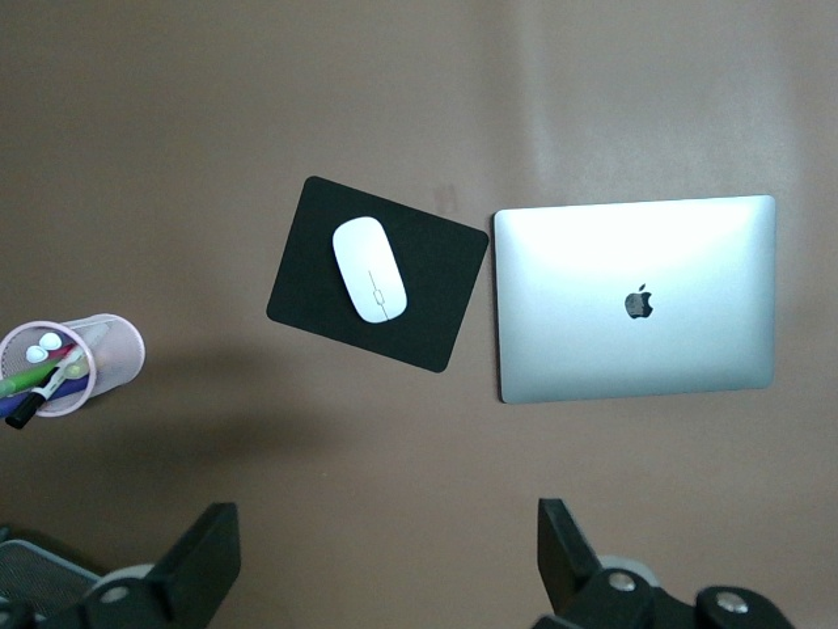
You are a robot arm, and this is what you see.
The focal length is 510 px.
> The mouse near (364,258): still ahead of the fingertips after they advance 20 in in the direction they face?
No
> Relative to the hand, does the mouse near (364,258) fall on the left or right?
left
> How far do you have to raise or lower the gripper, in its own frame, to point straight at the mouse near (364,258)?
Up by 3.7 in
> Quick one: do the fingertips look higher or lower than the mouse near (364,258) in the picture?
Lower
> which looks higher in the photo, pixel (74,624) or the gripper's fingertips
The gripper's fingertips
